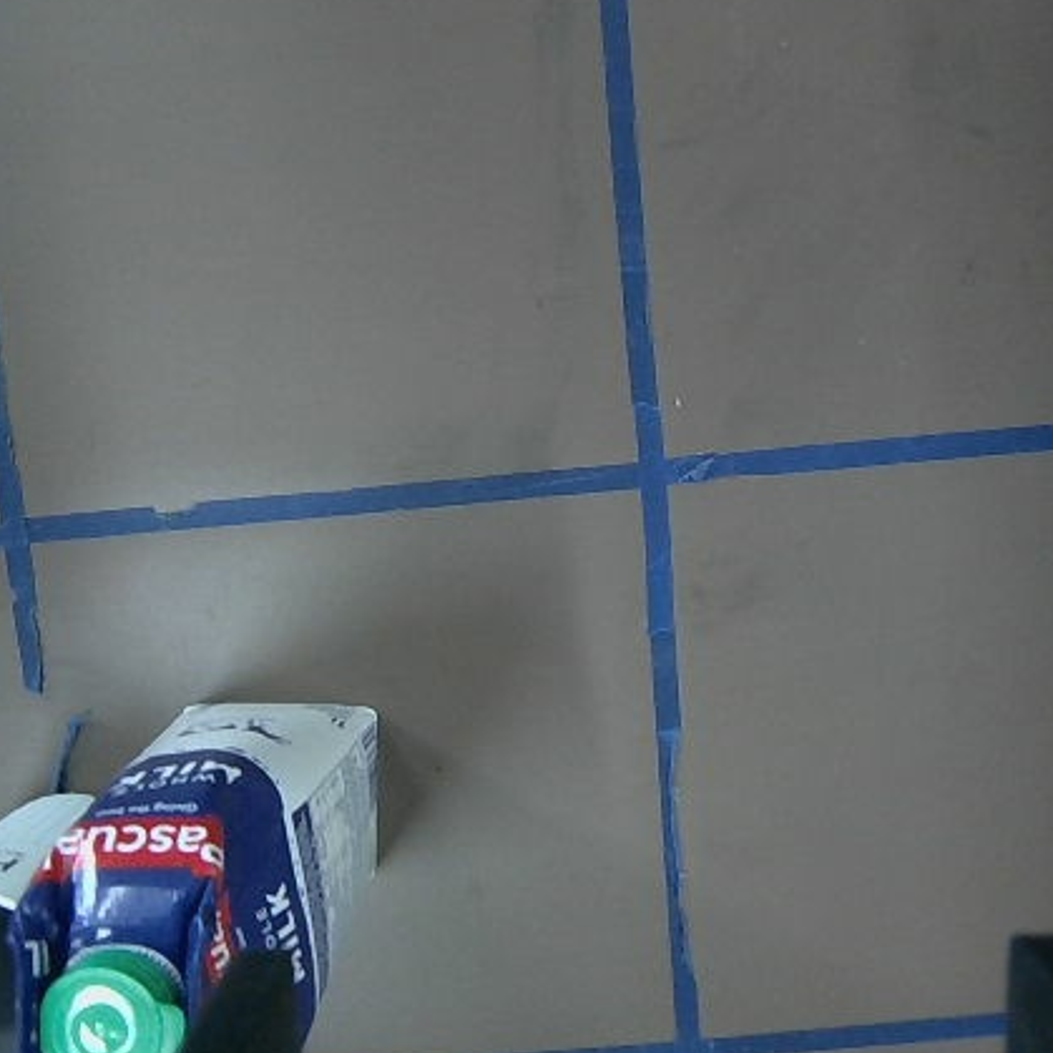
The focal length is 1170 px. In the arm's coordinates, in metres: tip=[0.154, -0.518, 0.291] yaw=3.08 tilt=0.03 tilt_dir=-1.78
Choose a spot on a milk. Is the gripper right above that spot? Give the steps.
Milk: pixel (214, 885)
Going straight down, the gripper lands at: (588, 630)
Offset right in the picture ≈ -0.097 m
Offset up in the picture ≈ -0.035 m
Picture right, in the arm's axes = (cos(yaw), sin(yaw)) = (cos(3.08), sin(3.08)) = (-0.998, 0.062)
Picture up, in the arm's axes = (-sin(yaw), cos(yaw)) = (-0.062, -0.998)
Move = offset right × picture right + offset up × picture up = -0.097 × (-0.998, 0.062) + (-0.035) × (-0.062, -0.998) = (0.099, 0.029) m
Target = tip + move = (0.154, -0.518) + (0.099, 0.029) = (0.253, -0.489) m
Distance to move = √(0.099² + 0.029²) = 0.103 m
Lined up (within 0.02 m)? 0.103 ≥ 0.02, so no
